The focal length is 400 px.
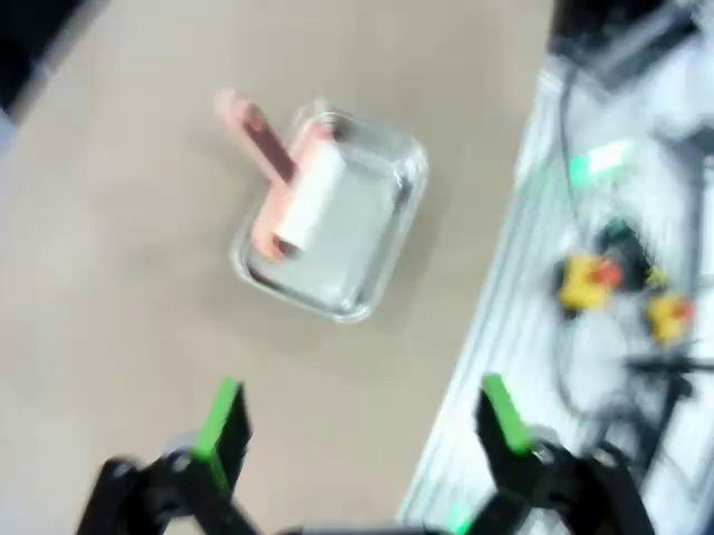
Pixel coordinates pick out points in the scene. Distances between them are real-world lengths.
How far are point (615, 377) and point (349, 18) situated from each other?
2.358 feet

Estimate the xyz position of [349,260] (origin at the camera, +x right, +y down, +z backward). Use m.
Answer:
(-0.007, -0.013, -0.399)

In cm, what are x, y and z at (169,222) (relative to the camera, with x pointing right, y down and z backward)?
(-18.4, -5.0, -36.9)

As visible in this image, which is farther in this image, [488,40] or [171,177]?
[488,40]

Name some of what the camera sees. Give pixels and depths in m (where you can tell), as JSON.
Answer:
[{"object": "smooth matt table", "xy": [112, 279], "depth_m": 0.350}, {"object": "glossy metal pan", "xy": [374, 251]}, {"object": "roller", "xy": [304, 198], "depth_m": 0.351}]

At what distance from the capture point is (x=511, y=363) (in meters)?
0.58

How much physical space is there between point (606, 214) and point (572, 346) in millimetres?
260

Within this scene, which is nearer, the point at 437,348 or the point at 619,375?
the point at 437,348

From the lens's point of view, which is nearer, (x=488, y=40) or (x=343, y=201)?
(x=343, y=201)

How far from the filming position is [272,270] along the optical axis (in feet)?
1.25

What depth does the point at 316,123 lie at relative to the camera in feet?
1.18

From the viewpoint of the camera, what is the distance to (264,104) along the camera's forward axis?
405 millimetres

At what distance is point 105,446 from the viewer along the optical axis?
327mm

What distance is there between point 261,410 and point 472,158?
35.5 cm

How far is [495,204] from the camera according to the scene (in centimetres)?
44.1

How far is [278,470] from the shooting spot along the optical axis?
1.179 feet

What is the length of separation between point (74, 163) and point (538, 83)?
595 mm

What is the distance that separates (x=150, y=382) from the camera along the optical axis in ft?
1.14
